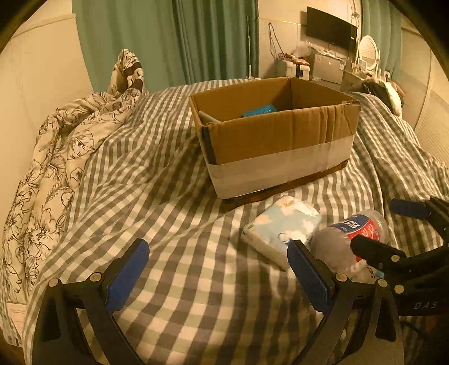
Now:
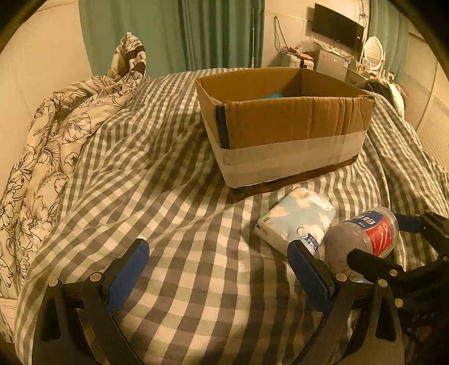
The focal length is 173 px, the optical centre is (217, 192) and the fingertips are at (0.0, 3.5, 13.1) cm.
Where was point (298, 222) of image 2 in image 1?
[280, 228]
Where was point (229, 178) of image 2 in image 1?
[219, 191]
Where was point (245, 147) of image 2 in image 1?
[230, 162]
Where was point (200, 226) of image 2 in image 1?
[193, 233]
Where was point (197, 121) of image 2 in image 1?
[193, 136]
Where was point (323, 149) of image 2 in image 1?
[303, 159]
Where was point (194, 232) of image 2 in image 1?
[187, 239]
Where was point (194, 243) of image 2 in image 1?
[186, 249]
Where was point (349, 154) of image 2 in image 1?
[337, 160]
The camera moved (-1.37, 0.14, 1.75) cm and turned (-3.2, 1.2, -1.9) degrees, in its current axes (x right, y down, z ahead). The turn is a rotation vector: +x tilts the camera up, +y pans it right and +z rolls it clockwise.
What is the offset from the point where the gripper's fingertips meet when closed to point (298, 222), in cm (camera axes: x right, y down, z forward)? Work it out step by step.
Match in image 1: (280, 228)
Lens distortion: too large to triangulate
Depth by eye ≈ 12.7 cm
Right of the camera ≈ 6.5 cm
Down from the camera ≈ 2.4 cm
From the fingertips = (right, down, depth) − fingertips = (6.5, 2.4, 12.7) − (0.0, 3.5, 13.1) = (6.5, -1.1, -0.4) cm
Would closing now pinch that exact spot? no
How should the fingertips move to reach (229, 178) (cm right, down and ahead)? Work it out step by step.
Match in image 1: (219, 191)
Lens distortion: small
Corrected for the turn = (219, 191) rotated by (3.2, -1.2, 1.9) degrees = (216, 181)
Parallax in x = 216 − 229 = -13 px
Pixels from centre = 216 − 217 = -1 px
Depth = (focal length × move right − pixels from centre × move ahead) / parallax = (173 × (-1.37) − (-1) × 1.75) / (-13) = (-237.01 − (-1.75)) / (-13) = -235.26 / (-13) = 18.1 cm
Right of the camera = (x − centre x) × depth / focal length = (229 − 217) × 18.1 / 173 = 1.3 cm
Down from the camera = (y − centre y) × depth / focal length = (178 − 192) × 18.1 / 173 = -1.5 cm
From the fingertips = (right, down, depth) − fingertips = (1.3, -1.5, 18.1) − (0.0, 3.5, 13.1) = (1.3, -5.0, 5.0) cm
Would closing now pinch that exact spot? no
